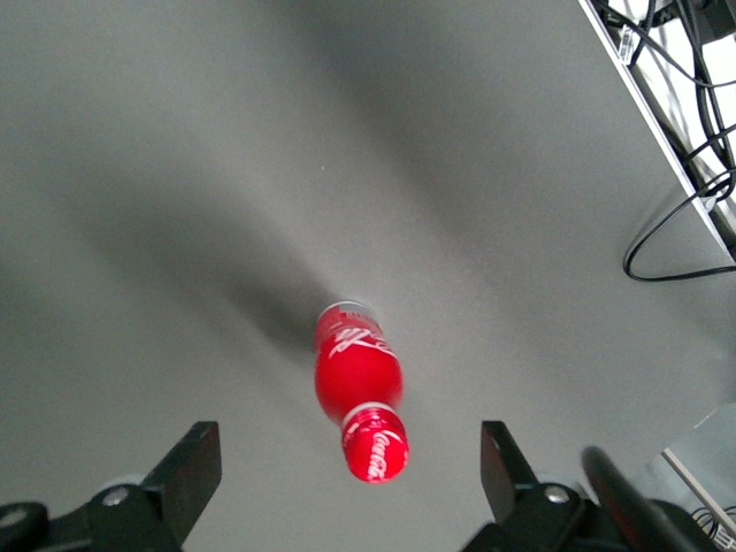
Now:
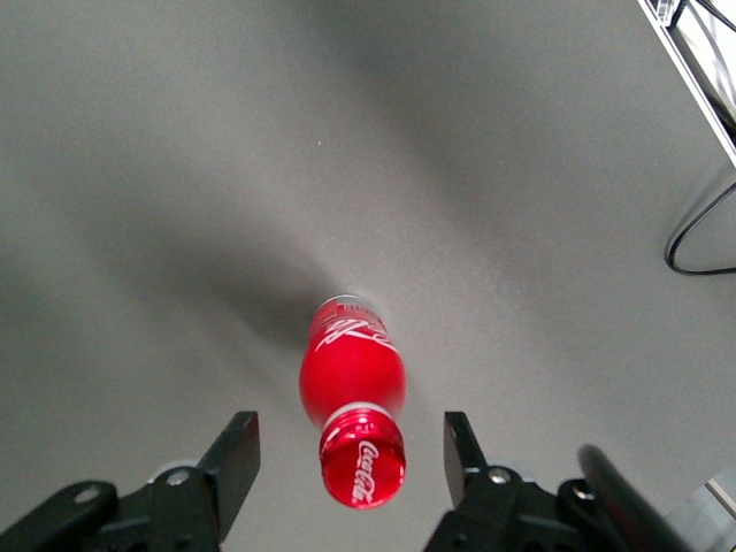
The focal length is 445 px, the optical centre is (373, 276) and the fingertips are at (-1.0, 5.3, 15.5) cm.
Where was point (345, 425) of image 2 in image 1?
[362, 421]
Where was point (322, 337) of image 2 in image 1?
[333, 345]
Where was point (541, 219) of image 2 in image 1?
[517, 233]
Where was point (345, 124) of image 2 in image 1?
[343, 149]
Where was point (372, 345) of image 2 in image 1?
[376, 353]
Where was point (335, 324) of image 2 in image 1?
[343, 333]
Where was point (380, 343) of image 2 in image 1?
[382, 350]
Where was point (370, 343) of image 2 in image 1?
[375, 351]
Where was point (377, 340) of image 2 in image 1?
[380, 348]
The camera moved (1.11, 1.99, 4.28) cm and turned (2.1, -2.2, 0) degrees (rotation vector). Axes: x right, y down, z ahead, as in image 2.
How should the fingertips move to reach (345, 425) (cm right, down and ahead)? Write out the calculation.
Match in image 1: (362, 421)
Lens distortion: small
Corrected for the turn = (362, 421) rotated by (-2.1, 2.2, 0) degrees = (379, 439)
Parallax in x = 379 - 345 = 34 px
Pixels from centre = 379 - 373 = 6 px
Depth = (focal length × move right - pixels from centre × move ahead) / parallax = (445 × 1.11 - 6 × 4.28) / 34 = (493.95 - 25.68) / 34 = 468.27 / 34 = 13.8 cm
Right of the camera = (x - centre x) × depth / focal length = (345 - 373) × 13.8 / 445 = -0.9 cm
Down from the camera = (y - centre y) × depth / focal length = (425 - 276) × 13.8 / 445 = 4.6 cm
From the fingertips = (right, down, depth) - fingertips = (-0.9, 4.6, 13.8) - (-1.0, 5.3, 15.5) = (0.1, -0.7, -1.7) cm
Is that point where the fingertips would close? yes
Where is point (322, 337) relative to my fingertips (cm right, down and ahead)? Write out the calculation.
Match in image 1: (333, 345)
Lens distortion: small
Corrected for the turn = (333, 345) rotated by (-2.1, 2.2, 0) degrees = (350, 362)
Parallax in x = 350 - 322 = 28 px
Pixels from centre = 350 - 373 = -23 px
Depth = (focal length × move right - pixels from centre × move ahead) / parallax = (445 × 1.11 - (-23) × 4.28) / 28 = (493.95 - (-98.44)) / 28 = 592.39 / 28 = 21.2 cm
Right of the camera = (x - centre x) × depth / focal length = (322 - 373) × 21.2 / 445 = -2.4 cm
Down from the camera = (y - centre y) × depth / focal length = (337 - 276) × 21.2 / 445 = 2.9 cm
From the fingertips = (right, down, depth) - fingertips = (-2.4, 2.9, 21.2) - (-1.0, 5.3, 15.5) = (-1.4, -2.4, 5.7) cm
Is that point where the fingertips would close? no
